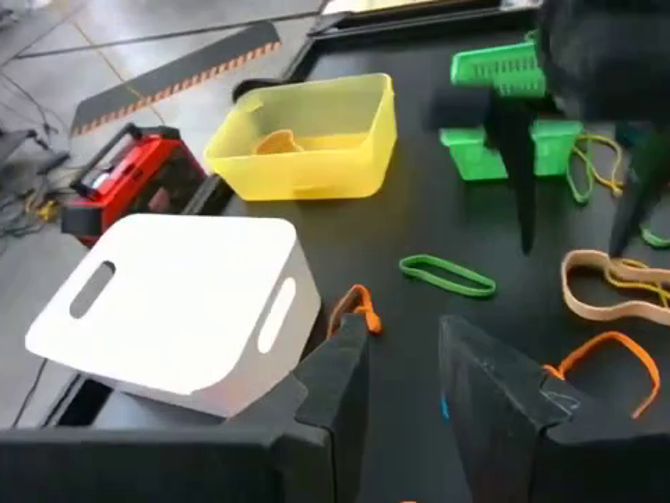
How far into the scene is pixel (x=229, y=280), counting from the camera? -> About 43.0 cm from the camera.
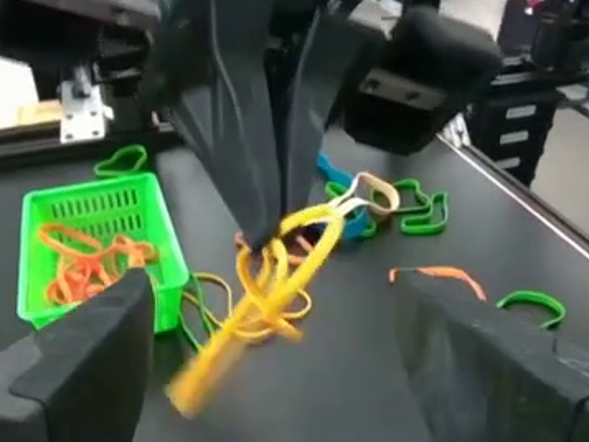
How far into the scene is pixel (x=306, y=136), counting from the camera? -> About 16.3 cm from the camera.
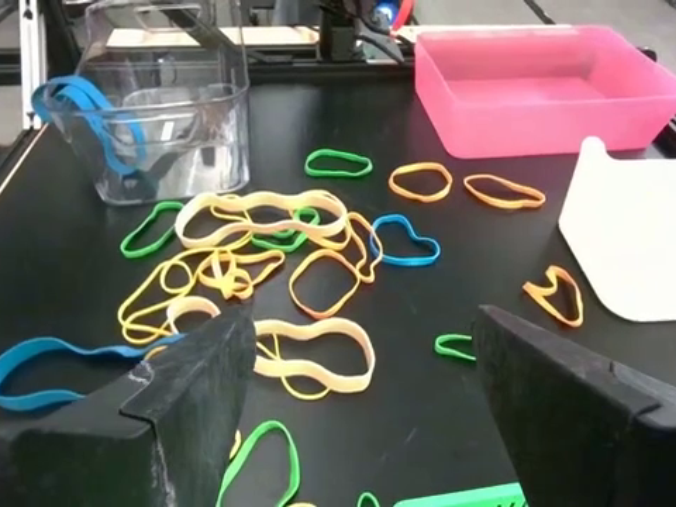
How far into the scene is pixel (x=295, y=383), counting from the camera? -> About 31.0 cm from the camera.
